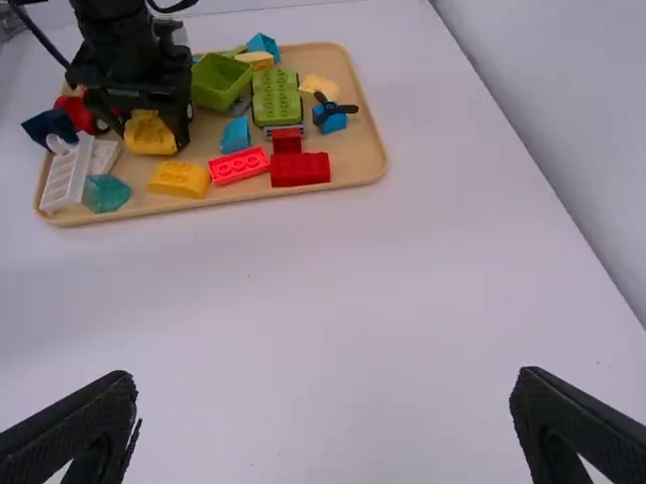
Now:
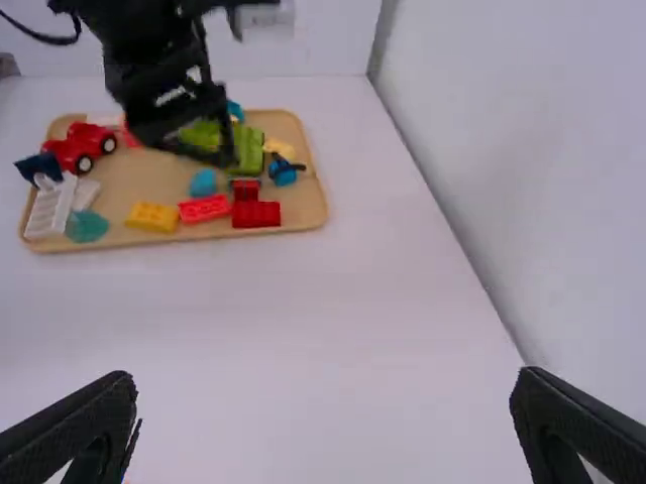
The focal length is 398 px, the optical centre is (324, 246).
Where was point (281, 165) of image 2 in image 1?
[327, 109]
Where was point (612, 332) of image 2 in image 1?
out of view
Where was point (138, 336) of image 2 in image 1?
[169, 320]
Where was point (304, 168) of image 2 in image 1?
[356, 110]
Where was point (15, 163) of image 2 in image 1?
[22, 124]
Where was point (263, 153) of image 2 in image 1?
[302, 98]
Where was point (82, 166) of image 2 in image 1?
[99, 125]
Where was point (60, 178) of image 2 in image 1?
[74, 140]
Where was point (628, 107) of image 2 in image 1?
out of view
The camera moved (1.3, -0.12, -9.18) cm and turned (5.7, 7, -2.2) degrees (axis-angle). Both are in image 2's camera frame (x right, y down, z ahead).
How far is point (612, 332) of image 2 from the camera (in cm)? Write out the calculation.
Same point in image 1: out of view, so can't triangulate
Depth by eye ≈ 38.5 cm
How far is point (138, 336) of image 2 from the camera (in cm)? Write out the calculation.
Same point in image 1: (169, 320)
Lens distortion: small
Corrected for the turn = (169, 320) rotated by (-5.7, -7, 2.2) degrees = (101, 360)
Disparity in x = 101 - 138 = -37 px
Pixels from centre = 101 - 324 = -223 px
Depth = (focal length × move right - pixels from centre × move ahead) / disparity = (398 × 1.3 - (-223) × (-9.18)) / (-37) = (517.4 - 2047.14) / (-37) = -1529.74 / (-37) = 41.3 cm
